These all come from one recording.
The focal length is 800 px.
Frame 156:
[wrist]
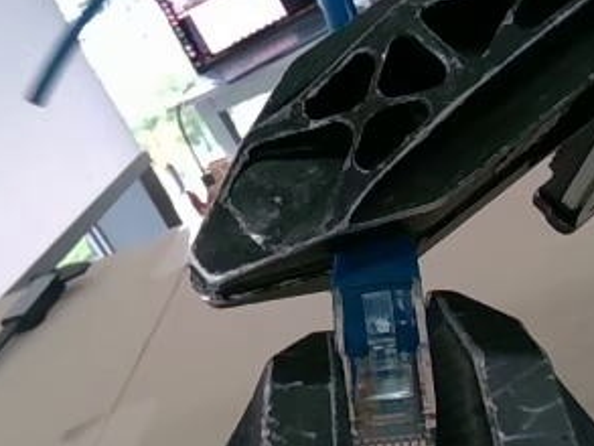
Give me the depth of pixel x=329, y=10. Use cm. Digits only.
12.2
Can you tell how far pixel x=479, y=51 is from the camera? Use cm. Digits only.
10.3
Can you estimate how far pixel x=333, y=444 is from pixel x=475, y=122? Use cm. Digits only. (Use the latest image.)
4.8
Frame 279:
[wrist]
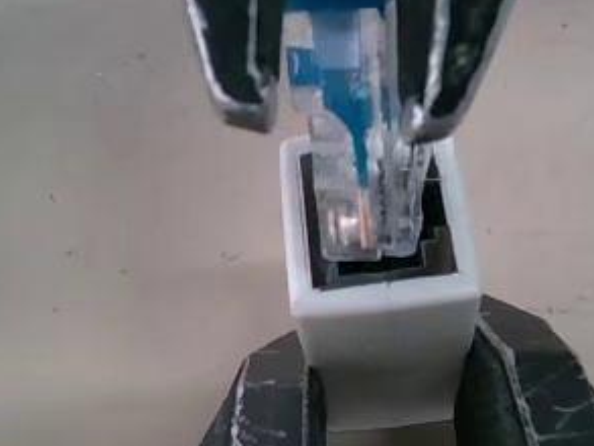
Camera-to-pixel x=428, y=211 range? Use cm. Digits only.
8.3
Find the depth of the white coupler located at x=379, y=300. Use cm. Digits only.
7.7
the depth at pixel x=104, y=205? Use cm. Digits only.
12.3
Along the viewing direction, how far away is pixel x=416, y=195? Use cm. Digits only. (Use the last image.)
7.8
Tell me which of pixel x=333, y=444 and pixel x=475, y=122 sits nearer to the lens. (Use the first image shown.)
pixel x=333, y=444
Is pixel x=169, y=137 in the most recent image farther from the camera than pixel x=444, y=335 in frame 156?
Yes
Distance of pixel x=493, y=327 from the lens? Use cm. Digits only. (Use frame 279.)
8.3
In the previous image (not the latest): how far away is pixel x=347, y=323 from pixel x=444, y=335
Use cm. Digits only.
1.2
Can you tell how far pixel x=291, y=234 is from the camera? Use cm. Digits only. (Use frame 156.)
9.6
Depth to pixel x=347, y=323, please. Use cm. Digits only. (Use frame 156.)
9.2
